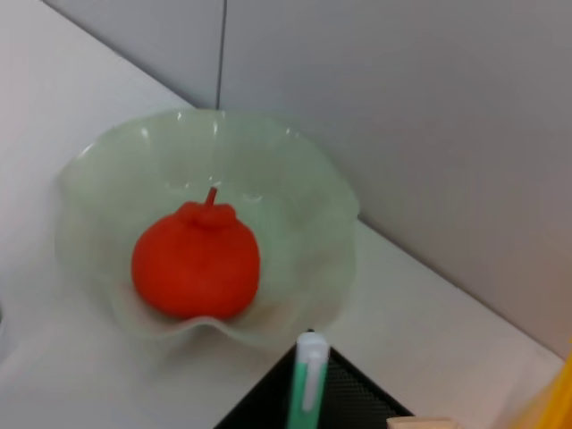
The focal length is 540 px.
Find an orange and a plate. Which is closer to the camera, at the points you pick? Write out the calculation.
Orange: at (197, 264), depth ~ 34.6 cm
Plate: at (295, 179), depth ~ 44.6 cm
Depths: 34.6 < 44.6
Closer to the camera: orange
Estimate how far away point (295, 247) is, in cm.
42.4
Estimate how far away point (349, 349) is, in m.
0.384
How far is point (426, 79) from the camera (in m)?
0.369
